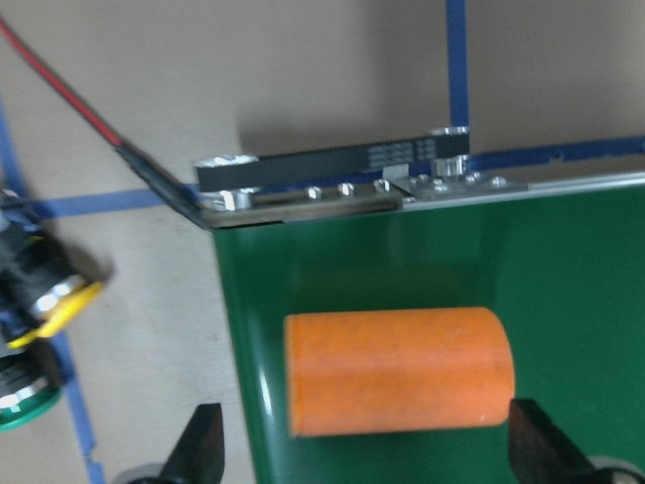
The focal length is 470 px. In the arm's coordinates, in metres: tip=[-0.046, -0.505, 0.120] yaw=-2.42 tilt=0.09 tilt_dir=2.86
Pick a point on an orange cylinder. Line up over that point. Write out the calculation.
Orange cylinder: at (370, 372)
Where the gripper would land: (352, 372)
Error right in the picture: about 0.007 m
Error up in the picture: about -0.001 m
Picture right, in the arm's axes = (cos(yaw), sin(yaw)) = (cos(-2.42), sin(-2.42)) = (-0.751, -0.661)
Picture up, in the arm's axes = (-sin(yaw), cos(yaw)) = (0.661, -0.751)
Move = error right * picture right + error up * picture up = 0.007 * (-0.751, -0.661) + (-0.001) * (0.661, -0.751) = (-0.006, -0.004) m
Goal = tip + move = (-0.046, -0.505) + (-0.006, -0.004) = (-0.052, -0.509) m
Length of the move = sqrt((-0.006)^2 + (-0.004)^2) = 0.007 m
Lined up already (within 0.02 m)? 0.007 < 0.02, so yes
